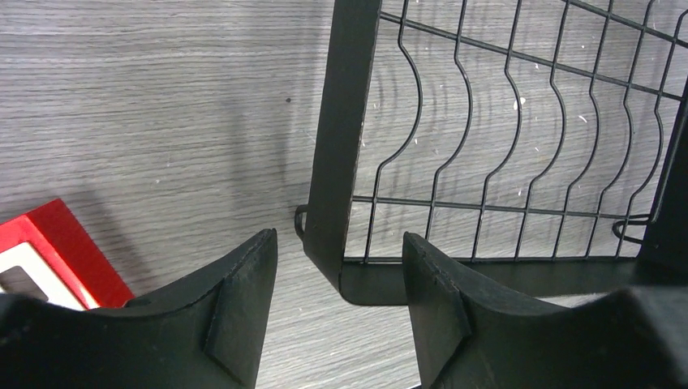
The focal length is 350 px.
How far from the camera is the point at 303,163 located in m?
0.189

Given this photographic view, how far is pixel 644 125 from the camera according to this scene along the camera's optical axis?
0.286m

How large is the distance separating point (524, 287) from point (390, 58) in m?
0.161

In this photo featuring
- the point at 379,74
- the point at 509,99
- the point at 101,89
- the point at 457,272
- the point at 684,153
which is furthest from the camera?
the point at 684,153

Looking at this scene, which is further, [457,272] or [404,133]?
[404,133]

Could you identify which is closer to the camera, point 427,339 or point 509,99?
point 427,339

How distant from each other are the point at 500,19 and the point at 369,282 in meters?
0.182

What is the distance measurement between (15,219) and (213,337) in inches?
4.04

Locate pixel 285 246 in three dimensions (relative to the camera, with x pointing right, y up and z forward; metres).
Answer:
(-0.032, -0.028, 0.195)

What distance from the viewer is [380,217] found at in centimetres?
21.3

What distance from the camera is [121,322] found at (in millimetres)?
45

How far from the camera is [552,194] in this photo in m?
0.262

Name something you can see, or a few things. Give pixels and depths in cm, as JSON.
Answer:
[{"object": "red block", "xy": [49, 242], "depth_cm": 12.8}]

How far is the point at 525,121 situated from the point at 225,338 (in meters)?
0.235

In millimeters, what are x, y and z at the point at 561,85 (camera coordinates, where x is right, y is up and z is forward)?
(155, 79, 246)

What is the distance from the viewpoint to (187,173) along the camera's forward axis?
0.170 metres

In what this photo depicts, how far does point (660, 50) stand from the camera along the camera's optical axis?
0.905ft

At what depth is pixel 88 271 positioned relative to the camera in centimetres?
14.3
